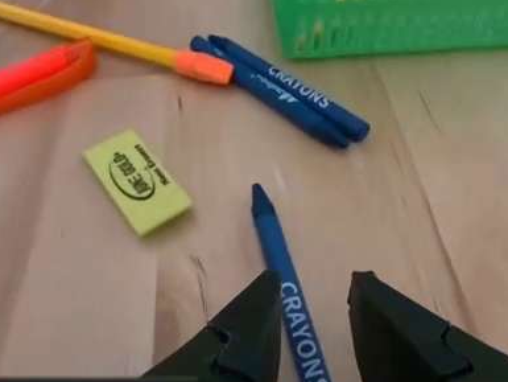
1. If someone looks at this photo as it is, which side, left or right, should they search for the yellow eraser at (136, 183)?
Left
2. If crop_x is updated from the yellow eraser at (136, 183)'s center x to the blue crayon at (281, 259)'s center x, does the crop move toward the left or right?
Right
